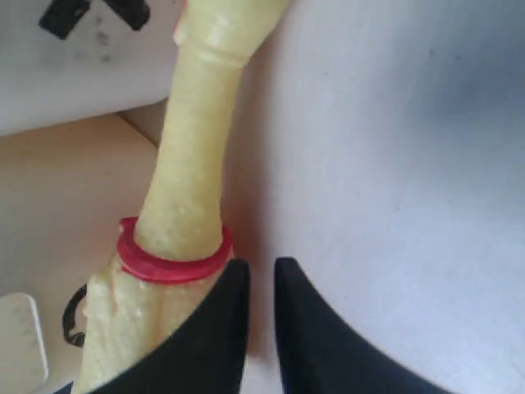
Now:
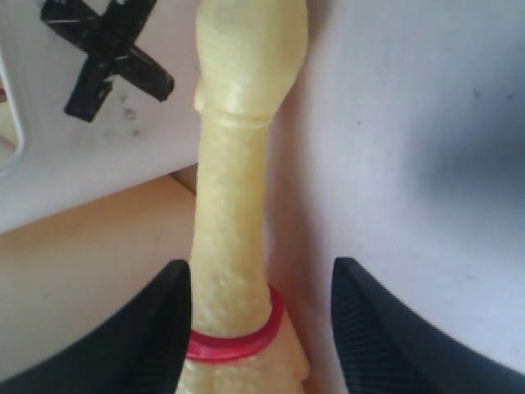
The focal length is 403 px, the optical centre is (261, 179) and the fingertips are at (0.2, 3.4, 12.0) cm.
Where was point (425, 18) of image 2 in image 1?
out of view
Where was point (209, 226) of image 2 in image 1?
[175, 156]
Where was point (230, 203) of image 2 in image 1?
[199, 136]
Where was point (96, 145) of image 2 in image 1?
[67, 65]
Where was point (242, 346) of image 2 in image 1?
[193, 270]
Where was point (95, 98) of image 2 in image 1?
[71, 15]
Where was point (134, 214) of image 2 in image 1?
[86, 149]
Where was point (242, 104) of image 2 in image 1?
[225, 39]
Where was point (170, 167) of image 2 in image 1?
[134, 102]
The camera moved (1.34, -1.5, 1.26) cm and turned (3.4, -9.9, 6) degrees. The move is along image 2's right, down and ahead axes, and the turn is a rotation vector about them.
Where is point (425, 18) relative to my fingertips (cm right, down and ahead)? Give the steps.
In image 1: out of view, so can't triangulate
Depth ≈ 11.0 cm
Right of the camera = (x - centre x) · depth / focal length = (425 - 261) · 11.0 / 403 = 4.5 cm
Down from the camera = (y - centre y) · depth / focal length = (18 - 179) · 11.0 / 403 = -4.4 cm
From the fingertips = (right, down, depth) - fingertips = (4.5, -4.4, 11.0) - (0.2, 3.4, 12.0) = (4.3, -7.8, -1.0) cm
Between the fingers? no
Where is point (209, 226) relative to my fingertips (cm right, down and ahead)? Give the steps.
In image 1: (175, 156)
Lens distortion: small
Corrected for the turn = (175, 156) rotated by (-3.4, 9.9, -6) degrees = (245, 185)
Disparity in y = 185 - 226 = -41 px
Pixels from centre = 185 - 179 = 6 px
Depth = (focal length · move down - pixels from centre · move ahead) / disparity = (403 · (-1.5) - 6 · 1.26) / (-41) = (-604.5 - 7.56) / (-41) = -612.06 / (-41) = 14.9 cm
Right of the camera = (x - centre x) · depth / focal length = (209 - 261) · 14.9 / 403 = -1.9 cm
Down from the camera = (y - centre y) · depth / focal length = (226 - 179) · 14.9 / 403 = 1.7 cm
From the fingertips = (right, down, depth) - fingertips = (-1.9, 1.7, 14.9) - (0.2, 3.4, 12.0) = (-2.1, -1.7, 2.9) cm
Between the fingers? no
